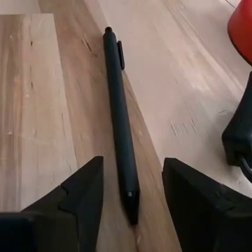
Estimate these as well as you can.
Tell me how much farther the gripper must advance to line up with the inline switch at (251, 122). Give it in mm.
10 millimeters.
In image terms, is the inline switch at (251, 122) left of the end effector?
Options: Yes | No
No
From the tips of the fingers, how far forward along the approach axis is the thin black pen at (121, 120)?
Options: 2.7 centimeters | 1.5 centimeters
2.7 centimeters
